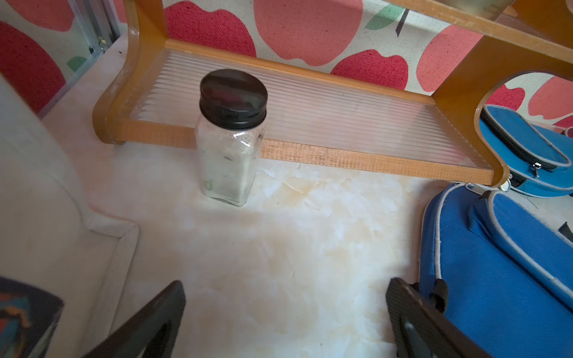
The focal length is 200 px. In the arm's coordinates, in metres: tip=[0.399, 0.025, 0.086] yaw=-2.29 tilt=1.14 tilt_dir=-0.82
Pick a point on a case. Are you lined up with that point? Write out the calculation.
Case: at (497, 263)
Spot straight below the gripper: (261, 308)
Error right in the picture: about 0.203 m
Error up in the picture: about 0.032 m
Picture right, in the arm's axes = (cos(yaw), sin(yaw)) = (cos(-2.29), sin(-2.29)) = (-0.659, -0.752)
Picture up, in the arm's axes = (-sin(yaw), cos(yaw)) = (0.752, -0.659)
Move = error right * picture right + error up * picture up = 0.203 * (-0.659, -0.752) + 0.032 * (0.752, -0.659) = (-0.110, -0.174) m
Target = tip + move = (0.399, 0.025) + (-0.110, -0.174) = (0.289, -0.149) m
Length of the move = sqrt((-0.110)^2 + (-0.174)^2) = 0.206 m
Lined up (within 0.02 m)? 0.206 >= 0.02, so no
